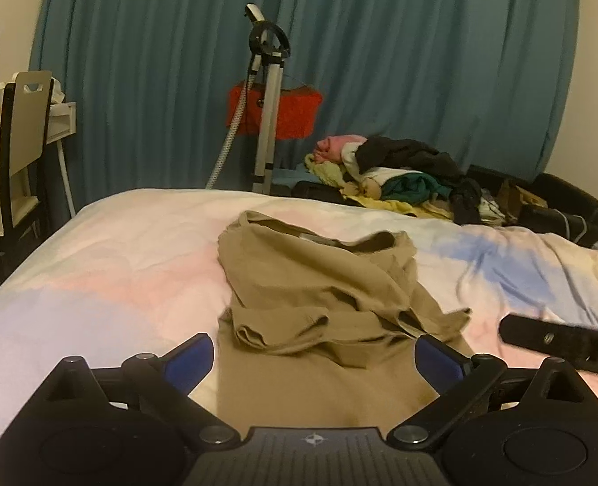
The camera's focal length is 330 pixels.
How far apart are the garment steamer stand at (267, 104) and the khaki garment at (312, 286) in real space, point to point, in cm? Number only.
86.8
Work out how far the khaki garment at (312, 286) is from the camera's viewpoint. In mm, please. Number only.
354
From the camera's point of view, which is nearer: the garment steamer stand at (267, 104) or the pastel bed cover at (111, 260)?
pastel bed cover
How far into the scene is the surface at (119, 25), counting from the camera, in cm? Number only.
125.2
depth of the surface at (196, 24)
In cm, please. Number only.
132.4
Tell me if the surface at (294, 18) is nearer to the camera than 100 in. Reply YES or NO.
YES
